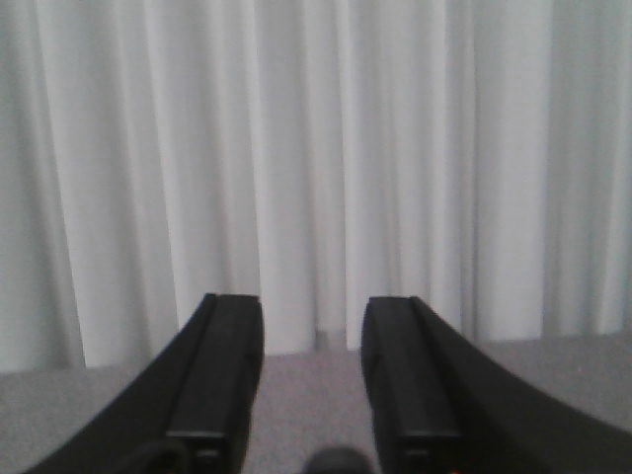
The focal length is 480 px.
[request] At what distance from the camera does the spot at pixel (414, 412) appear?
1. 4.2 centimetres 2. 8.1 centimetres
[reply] 2
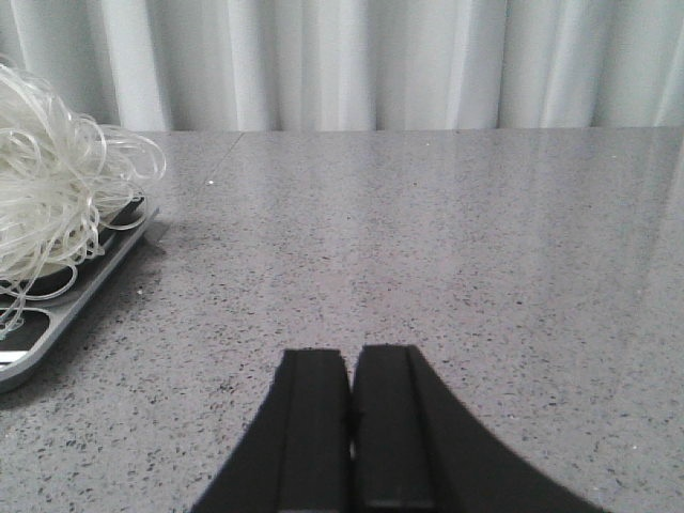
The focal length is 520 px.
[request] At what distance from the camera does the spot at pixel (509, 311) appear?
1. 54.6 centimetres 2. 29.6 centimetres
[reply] 2
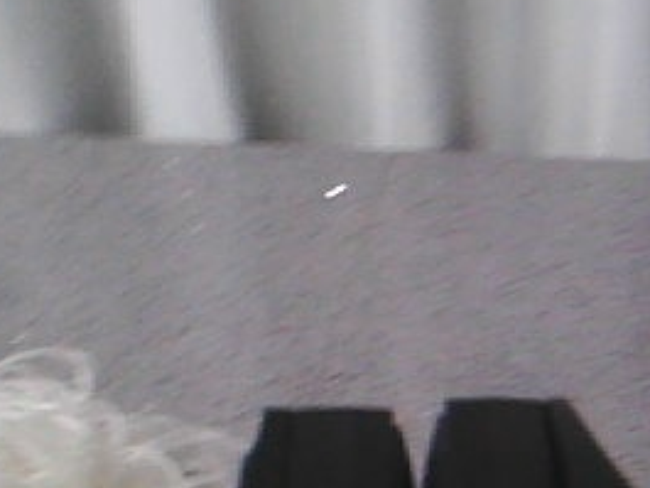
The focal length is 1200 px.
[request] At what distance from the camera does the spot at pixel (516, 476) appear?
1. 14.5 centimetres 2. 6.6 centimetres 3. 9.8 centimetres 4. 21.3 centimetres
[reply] 3
